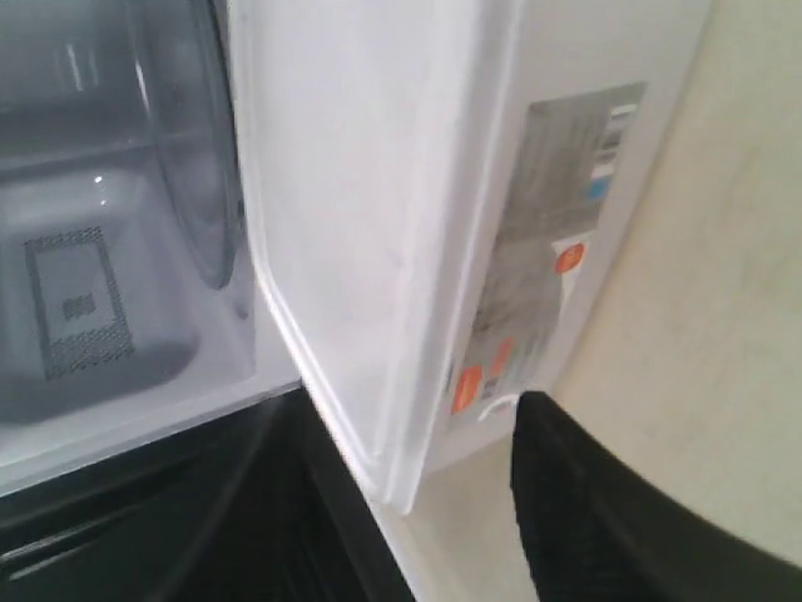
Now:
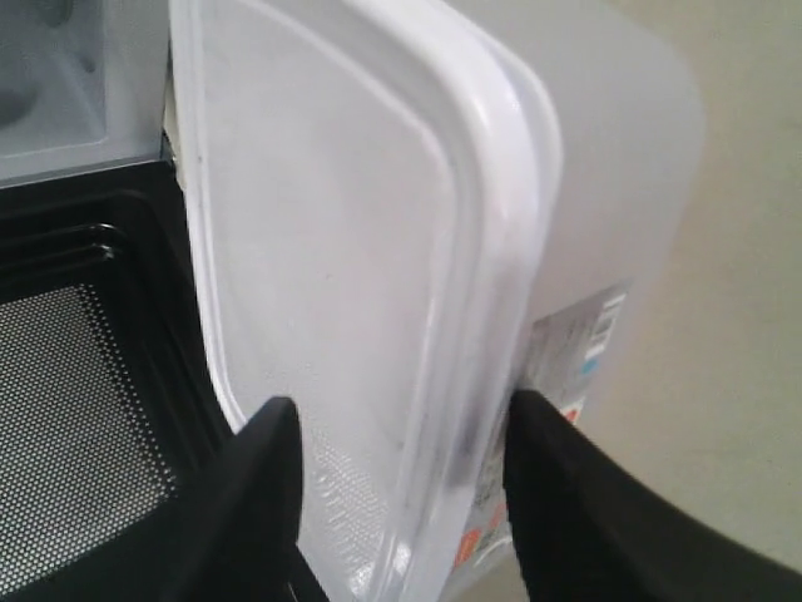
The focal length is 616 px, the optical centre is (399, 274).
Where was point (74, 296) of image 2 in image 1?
hidden
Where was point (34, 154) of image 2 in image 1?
[198, 398]
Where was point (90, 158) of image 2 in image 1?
[243, 393]
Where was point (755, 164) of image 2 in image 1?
out of view
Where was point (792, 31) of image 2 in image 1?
out of view
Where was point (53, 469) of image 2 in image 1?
out of view
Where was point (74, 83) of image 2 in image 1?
[229, 329]
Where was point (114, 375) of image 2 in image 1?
out of view
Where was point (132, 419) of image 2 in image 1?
out of view
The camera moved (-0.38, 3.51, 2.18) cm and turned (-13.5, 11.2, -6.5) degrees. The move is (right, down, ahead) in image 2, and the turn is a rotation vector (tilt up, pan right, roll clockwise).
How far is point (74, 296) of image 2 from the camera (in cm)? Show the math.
Same point in image 1: hidden, so can't triangulate
Estimated depth ≈ 32.7 cm
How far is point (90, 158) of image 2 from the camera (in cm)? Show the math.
Same point in image 1: (243, 393)
Lens distortion: small
With the camera's turn undone = (243, 393) rotated by (13.5, -11.2, 6.5) degrees = (104, 223)
Disparity in y = 223 - 158 = 65 px
Pixels from centre = 223 - 274 = -51 px
Depth = (focal length * move down - pixels from centre * move ahead) / disparity = (616 * 3.51 - (-51) * 2.18) / 65 = (2162.16 - (-111.18)) / 65 = 2273.34 / 65 = 35.0 cm
